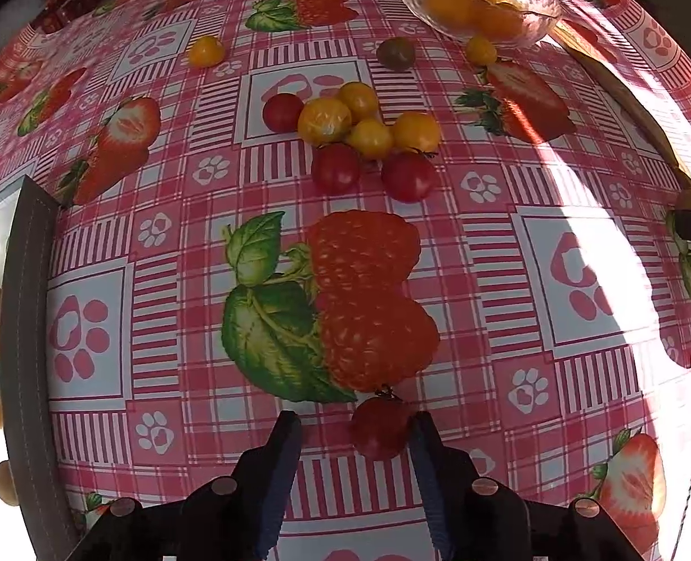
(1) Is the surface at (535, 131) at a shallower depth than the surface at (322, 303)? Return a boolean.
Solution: False
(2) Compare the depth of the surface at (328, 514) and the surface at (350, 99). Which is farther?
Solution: The surface at (350, 99)
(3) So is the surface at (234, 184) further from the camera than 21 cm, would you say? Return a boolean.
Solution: False
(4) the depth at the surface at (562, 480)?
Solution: Roughly 10.8 cm
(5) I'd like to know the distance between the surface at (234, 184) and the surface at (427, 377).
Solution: Roughly 12.2 cm
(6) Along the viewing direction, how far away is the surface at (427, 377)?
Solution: Roughly 12.5 cm
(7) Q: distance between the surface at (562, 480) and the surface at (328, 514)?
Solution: Roughly 10.0 cm
